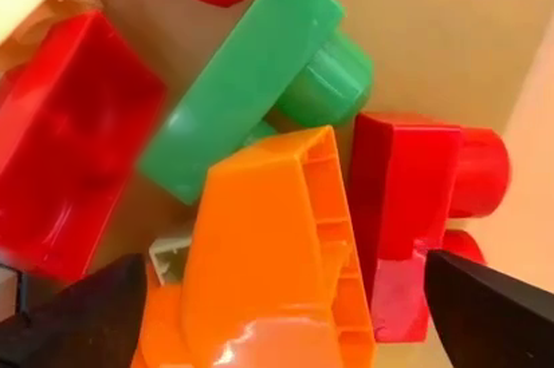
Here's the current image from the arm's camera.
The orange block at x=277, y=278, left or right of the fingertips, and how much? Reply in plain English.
My estimate is 0.6 cm to the left.
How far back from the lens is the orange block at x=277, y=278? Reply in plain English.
8.9 cm or so.
